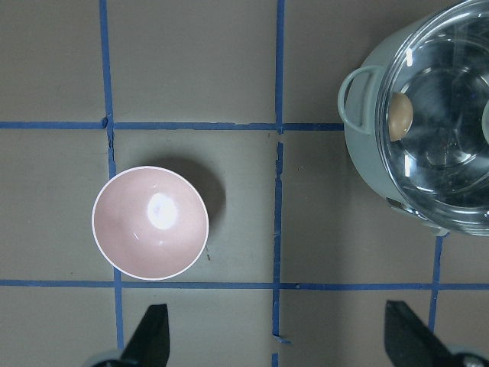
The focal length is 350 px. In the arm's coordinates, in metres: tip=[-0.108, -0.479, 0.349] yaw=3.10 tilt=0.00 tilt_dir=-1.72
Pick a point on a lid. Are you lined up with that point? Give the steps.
Lid: at (432, 110)
Where the gripper would land: (257, 197)
Offset right in the picture ≈ 0.230 m
Offset up in the picture ≈ 0.116 m
Picture right, in the arm's axes = (cos(yaw), sin(yaw)) = (cos(3.10), sin(3.10)) = (-0.999, 0.042)
Picture up, in the arm's axes = (-sin(yaw), cos(yaw)) = (-0.042, -0.999)
Move = offset right × picture right + offset up × picture up = 0.230 × (-0.999, 0.042) + 0.116 × (-0.042, -0.999) = (-0.235, -0.106) m
Goal = tip + move = (-0.108, -0.479) + (-0.235, -0.106) = (-0.343, -0.585) m
Length of the move = √((-0.235)² + (-0.106)²) = 0.258 m
Lined up (within 0.02 m)? 0.258 ≥ 0.02, so no
